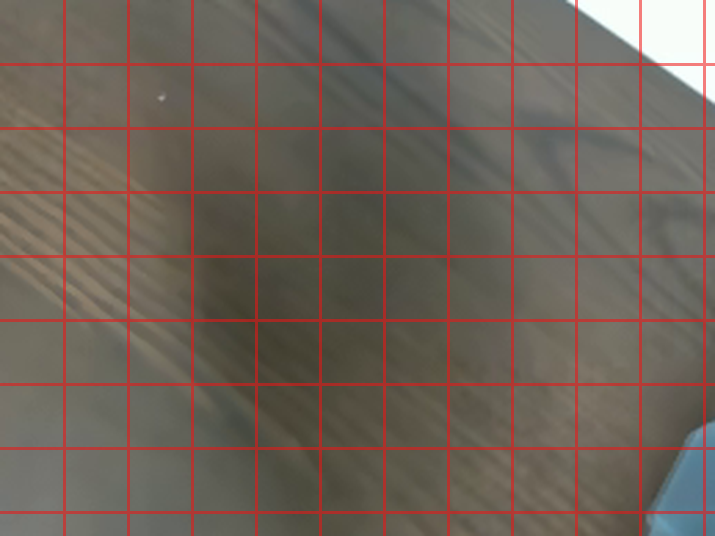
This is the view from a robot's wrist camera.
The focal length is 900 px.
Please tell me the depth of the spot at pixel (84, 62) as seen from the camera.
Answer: 48.0cm
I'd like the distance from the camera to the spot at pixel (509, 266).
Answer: 51.7cm
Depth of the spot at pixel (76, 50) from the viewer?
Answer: 48.1cm
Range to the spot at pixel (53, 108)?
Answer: 46.5cm
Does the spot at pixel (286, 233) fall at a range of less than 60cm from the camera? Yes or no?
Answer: yes
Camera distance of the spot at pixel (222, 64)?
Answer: 50.5cm
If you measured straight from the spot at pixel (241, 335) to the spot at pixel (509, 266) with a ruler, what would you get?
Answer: 16.1cm
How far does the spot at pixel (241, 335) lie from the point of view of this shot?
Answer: 45.4cm
